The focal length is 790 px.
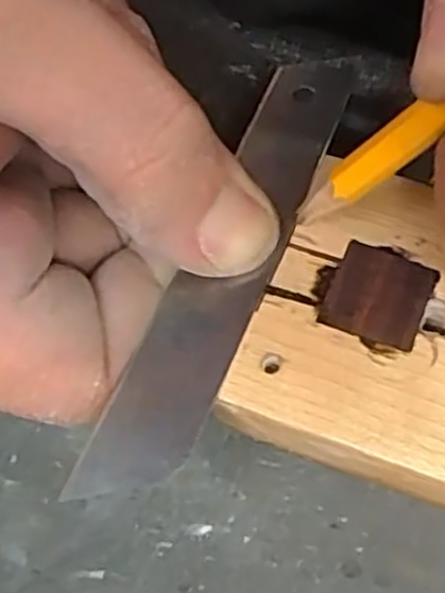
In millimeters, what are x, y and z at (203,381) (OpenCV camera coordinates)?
(-3, 15, 145)

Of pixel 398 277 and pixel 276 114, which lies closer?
pixel 398 277

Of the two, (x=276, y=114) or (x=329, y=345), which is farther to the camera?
(x=276, y=114)

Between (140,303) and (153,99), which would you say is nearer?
(153,99)

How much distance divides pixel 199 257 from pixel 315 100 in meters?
0.048

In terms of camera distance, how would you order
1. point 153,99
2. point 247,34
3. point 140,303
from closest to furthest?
point 153,99, point 140,303, point 247,34

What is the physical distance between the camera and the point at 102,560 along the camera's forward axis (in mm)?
161

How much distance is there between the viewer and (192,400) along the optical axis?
0.143 meters

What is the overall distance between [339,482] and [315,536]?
1.1cm

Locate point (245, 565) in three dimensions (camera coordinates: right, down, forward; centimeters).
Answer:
(0.5, 5.1, 15.6)

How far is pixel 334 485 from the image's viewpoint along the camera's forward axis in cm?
16.0

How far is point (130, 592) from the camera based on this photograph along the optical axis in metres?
0.158

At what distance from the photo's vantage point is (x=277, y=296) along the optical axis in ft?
0.492

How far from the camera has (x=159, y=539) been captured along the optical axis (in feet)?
0.528

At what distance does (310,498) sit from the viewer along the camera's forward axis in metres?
0.160

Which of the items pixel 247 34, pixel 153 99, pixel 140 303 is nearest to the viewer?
pixel 153 99

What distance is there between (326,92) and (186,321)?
6.0cm

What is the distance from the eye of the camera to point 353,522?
156 mm

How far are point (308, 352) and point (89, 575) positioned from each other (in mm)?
61

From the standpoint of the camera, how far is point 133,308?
0.491 feet

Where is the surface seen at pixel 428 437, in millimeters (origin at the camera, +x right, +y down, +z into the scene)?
(35, 24, 134)

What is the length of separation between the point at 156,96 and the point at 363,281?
5.2cm

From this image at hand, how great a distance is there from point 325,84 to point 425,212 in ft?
0.126
